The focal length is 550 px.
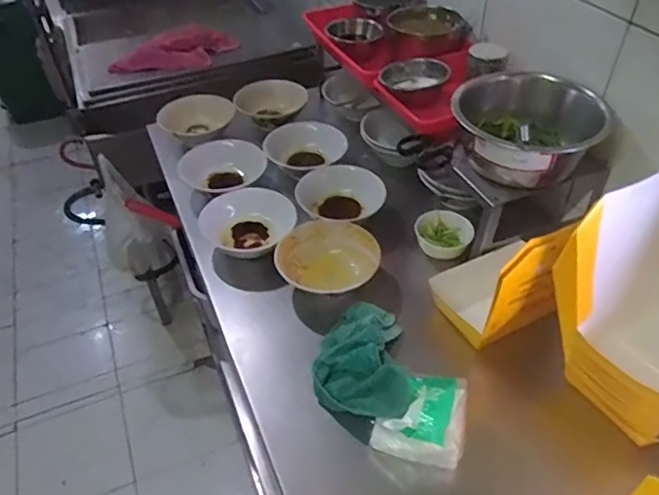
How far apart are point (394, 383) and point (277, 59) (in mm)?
1146

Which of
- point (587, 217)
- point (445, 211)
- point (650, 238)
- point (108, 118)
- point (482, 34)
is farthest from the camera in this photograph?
point (108, 118)

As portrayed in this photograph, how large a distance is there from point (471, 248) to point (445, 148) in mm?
162

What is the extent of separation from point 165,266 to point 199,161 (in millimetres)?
776

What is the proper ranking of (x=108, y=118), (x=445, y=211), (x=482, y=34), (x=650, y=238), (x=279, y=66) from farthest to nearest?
(x=279, y=66), (x=108, y=118), (x=482, y=34), (x=445, y=211), (x=650, y=238)

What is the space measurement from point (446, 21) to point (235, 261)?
0.583 metres

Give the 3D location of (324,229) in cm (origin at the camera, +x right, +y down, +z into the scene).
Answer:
(-0.9, -2.9, 88.6)

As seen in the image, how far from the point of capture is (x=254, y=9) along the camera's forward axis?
1603 mm

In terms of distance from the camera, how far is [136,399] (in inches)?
65.34

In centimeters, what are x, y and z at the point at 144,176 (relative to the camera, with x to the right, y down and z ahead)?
(-45.0, -17.2, 134.8)

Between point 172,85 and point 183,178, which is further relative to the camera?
point 172,85

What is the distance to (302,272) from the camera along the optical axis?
868 millimetres

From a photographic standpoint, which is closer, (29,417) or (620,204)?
(620,204)

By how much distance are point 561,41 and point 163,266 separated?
124.9 cm

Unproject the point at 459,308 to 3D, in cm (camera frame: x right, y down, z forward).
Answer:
(19.2, 9.0, 81.4)

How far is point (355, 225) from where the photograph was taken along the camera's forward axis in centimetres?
88.7

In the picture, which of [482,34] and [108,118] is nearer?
[482,34]

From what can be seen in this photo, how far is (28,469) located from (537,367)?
4.481 feet

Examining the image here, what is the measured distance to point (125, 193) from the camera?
136.4 centimetres

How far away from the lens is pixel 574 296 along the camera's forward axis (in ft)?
2.146

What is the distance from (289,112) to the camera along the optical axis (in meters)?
1.168

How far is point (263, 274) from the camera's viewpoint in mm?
861

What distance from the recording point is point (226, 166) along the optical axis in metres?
1.035
